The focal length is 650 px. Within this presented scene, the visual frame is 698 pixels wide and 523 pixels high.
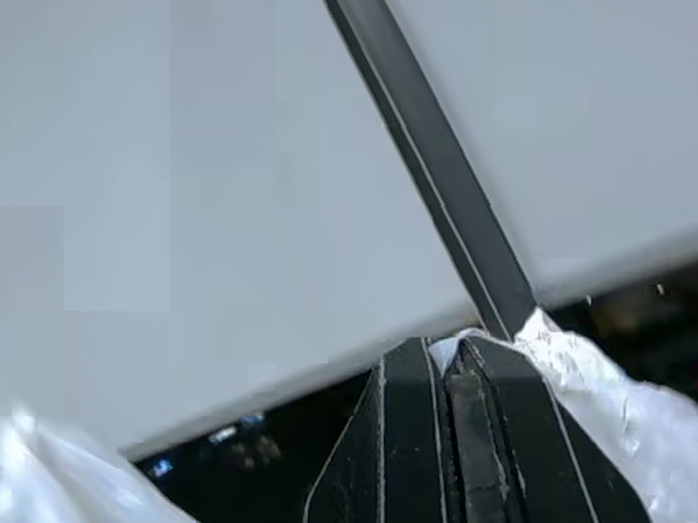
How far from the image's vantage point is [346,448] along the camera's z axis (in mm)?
70

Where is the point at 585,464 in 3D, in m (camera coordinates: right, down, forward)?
(0.025, 0.021, 0.066)

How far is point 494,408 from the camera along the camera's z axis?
7.4cm

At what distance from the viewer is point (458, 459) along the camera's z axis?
69mm

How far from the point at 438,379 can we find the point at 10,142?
2.968 feet

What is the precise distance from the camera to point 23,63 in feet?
2.742

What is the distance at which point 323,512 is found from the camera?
0.063m

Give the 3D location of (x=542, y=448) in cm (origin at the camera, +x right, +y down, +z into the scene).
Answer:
(2.1, 2.0, 6.7)

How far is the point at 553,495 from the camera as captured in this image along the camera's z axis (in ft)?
0.205

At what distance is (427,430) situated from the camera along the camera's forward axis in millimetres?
70

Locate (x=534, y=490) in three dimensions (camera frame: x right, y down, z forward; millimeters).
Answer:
(18, 23, 63)

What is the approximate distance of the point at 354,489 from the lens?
0.065m

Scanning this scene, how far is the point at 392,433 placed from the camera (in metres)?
0.070
